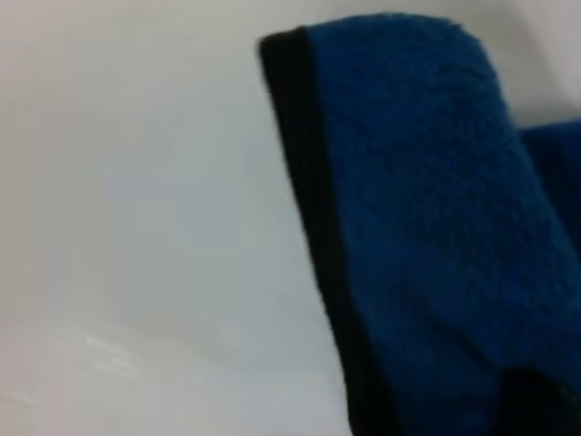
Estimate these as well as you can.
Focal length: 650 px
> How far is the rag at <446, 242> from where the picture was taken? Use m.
0.128 m.
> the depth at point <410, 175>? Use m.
0.132 m.
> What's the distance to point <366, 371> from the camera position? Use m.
0.128 m.
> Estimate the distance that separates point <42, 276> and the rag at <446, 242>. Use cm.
10.2 cm.
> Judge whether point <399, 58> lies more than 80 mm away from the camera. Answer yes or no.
Yes.
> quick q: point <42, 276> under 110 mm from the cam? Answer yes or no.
No.
